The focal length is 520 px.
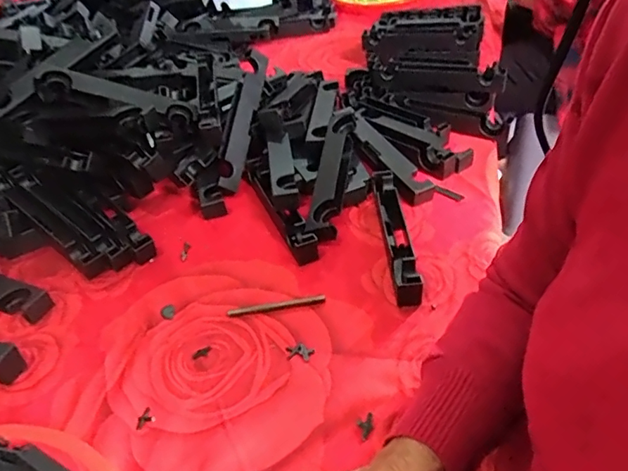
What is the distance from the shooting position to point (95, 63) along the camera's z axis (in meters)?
0.717

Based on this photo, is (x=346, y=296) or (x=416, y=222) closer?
(x=346, y=296)

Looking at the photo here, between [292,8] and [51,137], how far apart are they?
0.703m

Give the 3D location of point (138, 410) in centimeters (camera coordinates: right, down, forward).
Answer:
(-14.5, 14.4, 43.0)

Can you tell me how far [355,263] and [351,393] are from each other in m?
0.174

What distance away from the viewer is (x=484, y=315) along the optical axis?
14.64 inches

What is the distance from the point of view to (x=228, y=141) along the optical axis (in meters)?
0.686

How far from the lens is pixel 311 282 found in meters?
0.541

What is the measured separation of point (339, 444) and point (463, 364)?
11.6cm

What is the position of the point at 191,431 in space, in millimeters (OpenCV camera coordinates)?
(-97, 155, 413)

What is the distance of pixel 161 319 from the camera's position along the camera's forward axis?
20.61 inches

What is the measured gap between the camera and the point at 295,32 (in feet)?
3.612

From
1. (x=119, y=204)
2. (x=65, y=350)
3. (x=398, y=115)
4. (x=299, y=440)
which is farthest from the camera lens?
(x=398, y=115)

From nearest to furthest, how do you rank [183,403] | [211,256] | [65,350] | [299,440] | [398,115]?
1. [299,440]
2. [183,403]
3. [65,350]
4. [211,256]
5. [398,115]

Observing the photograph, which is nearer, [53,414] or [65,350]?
[53,414]

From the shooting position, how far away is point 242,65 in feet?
3.356

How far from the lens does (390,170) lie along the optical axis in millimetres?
648

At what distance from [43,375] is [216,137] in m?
0.358

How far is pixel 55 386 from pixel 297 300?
0.231 m

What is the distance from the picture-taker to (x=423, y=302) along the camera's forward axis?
0.508m

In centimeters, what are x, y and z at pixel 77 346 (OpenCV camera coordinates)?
(-22.8, 10.7, 50.5)

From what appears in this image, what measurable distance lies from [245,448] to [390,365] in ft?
0.463

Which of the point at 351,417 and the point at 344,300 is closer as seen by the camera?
the point at 351,417
